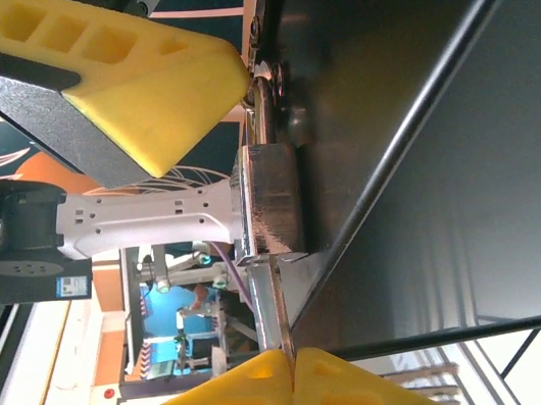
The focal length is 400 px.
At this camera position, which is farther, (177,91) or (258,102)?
(258,102)

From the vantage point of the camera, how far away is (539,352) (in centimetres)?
23.5

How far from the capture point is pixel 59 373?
3681 millimetres

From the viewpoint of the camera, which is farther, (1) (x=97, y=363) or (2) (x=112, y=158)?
(1) (x=97, y=363)

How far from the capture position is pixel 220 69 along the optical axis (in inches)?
3.84

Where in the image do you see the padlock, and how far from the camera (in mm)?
(267, 204), 108 mm

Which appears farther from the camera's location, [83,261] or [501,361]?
[83,261]

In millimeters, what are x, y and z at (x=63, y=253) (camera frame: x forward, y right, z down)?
(436, -222, 55)

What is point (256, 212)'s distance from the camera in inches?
4.21

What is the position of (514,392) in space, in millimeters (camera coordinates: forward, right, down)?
(254, 162, 126)

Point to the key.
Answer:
[279,308]

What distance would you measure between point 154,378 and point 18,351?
1.124m

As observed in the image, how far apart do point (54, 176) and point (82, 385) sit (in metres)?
3.758

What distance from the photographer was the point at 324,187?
9.2 cm

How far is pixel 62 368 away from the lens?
12.182ft

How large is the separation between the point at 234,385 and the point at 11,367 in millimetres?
3932

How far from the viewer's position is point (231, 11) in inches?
25.33

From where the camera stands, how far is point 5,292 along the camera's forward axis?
91.1 centimetres

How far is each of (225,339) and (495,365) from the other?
334.3 centimetres
